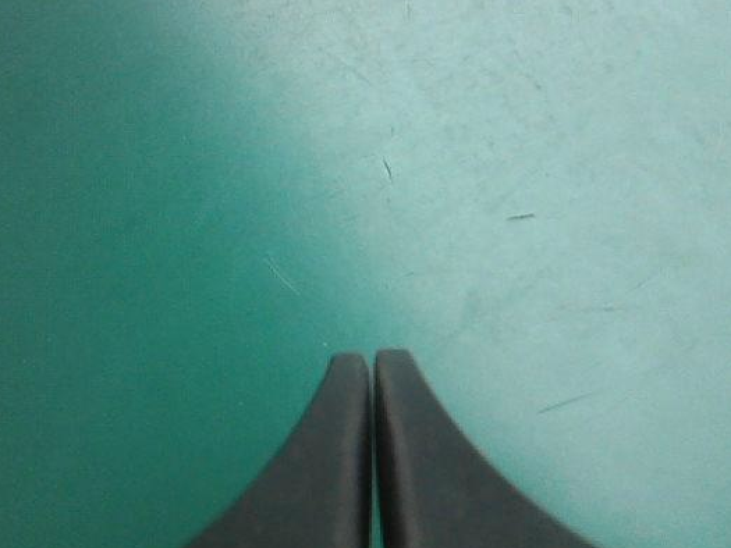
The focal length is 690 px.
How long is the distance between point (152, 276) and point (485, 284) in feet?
0.399

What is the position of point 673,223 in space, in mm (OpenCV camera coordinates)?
(101, -17, 228)

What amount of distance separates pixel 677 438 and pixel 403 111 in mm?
143

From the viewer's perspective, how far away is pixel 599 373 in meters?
0.219

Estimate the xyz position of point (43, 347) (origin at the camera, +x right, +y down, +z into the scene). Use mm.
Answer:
(-118, 26, 257)

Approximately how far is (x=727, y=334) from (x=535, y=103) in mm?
100

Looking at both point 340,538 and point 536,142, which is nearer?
point 340,538

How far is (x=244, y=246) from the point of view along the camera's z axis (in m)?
0.254

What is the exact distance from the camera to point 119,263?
0.855 ft

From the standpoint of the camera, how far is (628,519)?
0.680ft

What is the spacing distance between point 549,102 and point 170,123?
148mm

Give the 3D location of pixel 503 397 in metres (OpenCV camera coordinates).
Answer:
(0.044, 0.039, 0.223)

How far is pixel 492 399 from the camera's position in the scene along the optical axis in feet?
0.732

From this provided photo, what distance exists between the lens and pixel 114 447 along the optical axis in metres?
0.241

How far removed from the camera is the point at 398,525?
7.6 centimetres

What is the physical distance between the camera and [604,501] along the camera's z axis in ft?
0.688

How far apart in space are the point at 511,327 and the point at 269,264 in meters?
0.088

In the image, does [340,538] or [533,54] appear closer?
[340,538]

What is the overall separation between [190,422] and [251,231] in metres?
0.070

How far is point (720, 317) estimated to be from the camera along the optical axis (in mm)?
217
